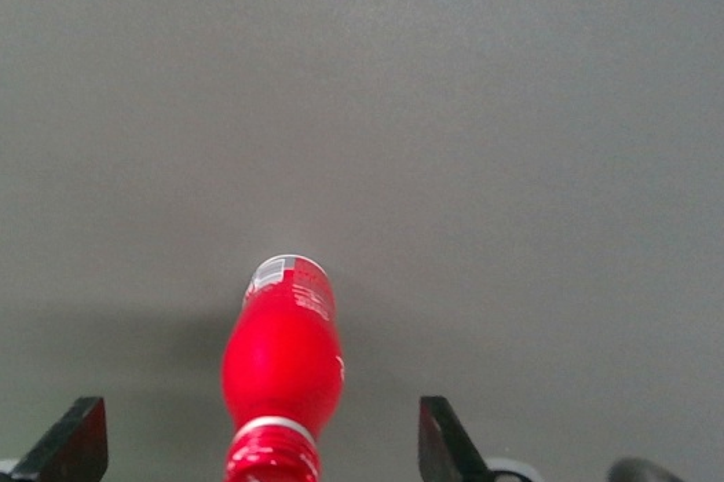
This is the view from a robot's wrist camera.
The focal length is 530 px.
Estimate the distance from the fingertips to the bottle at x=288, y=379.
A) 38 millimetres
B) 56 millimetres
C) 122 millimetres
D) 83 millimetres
A) 38 millimetres
